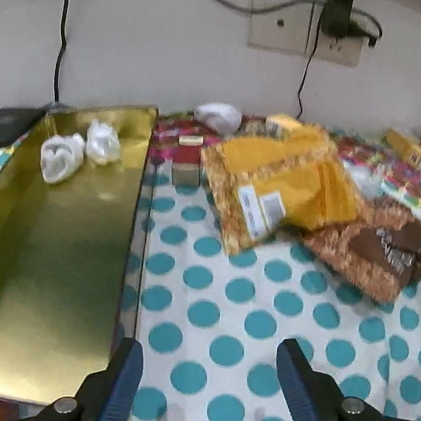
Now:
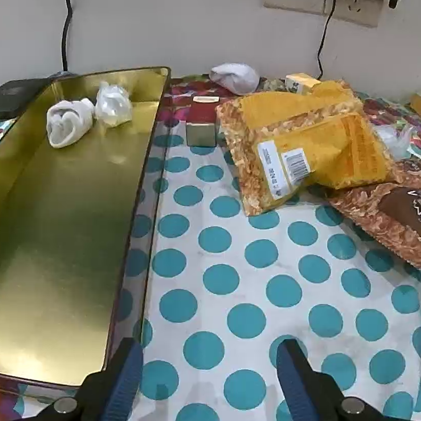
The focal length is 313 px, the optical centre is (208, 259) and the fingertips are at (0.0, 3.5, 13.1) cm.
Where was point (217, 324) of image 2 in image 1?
[200, 354]
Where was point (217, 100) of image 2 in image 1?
[202, 142]
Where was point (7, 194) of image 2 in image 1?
[4, 226]
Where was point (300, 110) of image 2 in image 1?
[278, 156]
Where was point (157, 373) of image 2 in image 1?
[148, 398]
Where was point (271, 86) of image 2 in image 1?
[252, 129]
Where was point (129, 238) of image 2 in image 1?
[125, 271]
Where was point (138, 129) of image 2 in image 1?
[125, 167]
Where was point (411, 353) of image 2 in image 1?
[376, 378]
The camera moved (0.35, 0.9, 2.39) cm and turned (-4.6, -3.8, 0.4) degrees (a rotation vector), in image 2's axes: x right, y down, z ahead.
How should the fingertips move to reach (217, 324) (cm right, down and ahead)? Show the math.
Match in image 1: (200, 354)
Lens distortion: small
Without the rotation = (200, 354) rotated by (4.6, 3.8, -0.4) degrees = (221, 327)
Shift in x = 221 - 217 = 4 px, too small to triangulate
Depth by eye ≈ 19.4 cm
Right of the camera = (x - centre x) · depth / focal length = (217 - 208) · 19.4 / 313 = 0.6 cm
Down from the camera = (y - centre y) · depth / focal length = (324 - 259) · 19.4 / 313 = 4.0 cm
Offset = (right, down, depth) - fingertips = (0.6, 4.0, 19.4) - (0.0, 3.5, 13.1) = (0.6, 0.5, 6.3) cm
If I closed now, would that point be between the fingertips? no
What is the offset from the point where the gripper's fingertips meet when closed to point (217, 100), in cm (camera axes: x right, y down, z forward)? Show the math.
Match in image 1: (202, 142)
Lens distortion: too large to triangulate
Depth by eye ≈ 30.3 cm
Right of the camera ≈ 1.0 cm
Down from the camera ≈ -16.9 cm
Offset = (right, down, depth) - fingertips = (1.0, -16.9, 30.3) - (0.0, 3.5, 13.1) = (1.0, -20.4, 17.2) cm
If I closed now, would that point be between the fingertips? no
